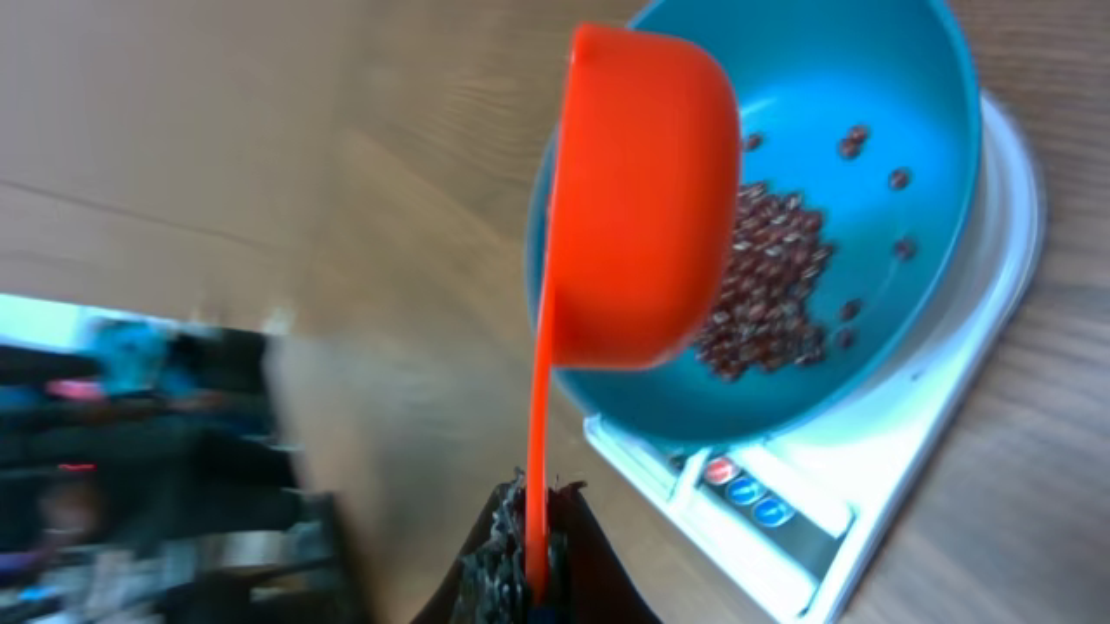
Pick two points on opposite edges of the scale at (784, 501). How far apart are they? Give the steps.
Actual size ≈ 17.6 cm
Edge pixels: (689, 536), (1038, 251)
Size in the image = √((1038 − 689)² + (536 − 251)²) = 451 px
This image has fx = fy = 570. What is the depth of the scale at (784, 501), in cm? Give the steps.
Distance = focal length × actual size / size in the image = 570 × 17.6 / 451 = 22.2 cm
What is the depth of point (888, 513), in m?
0.204
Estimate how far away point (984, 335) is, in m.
0.184
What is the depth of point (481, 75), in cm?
53.8
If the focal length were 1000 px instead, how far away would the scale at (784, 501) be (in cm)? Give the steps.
Distance = focal length × actual size / size in the image = 1000 × 17.6 / 451 = 39.0 cm
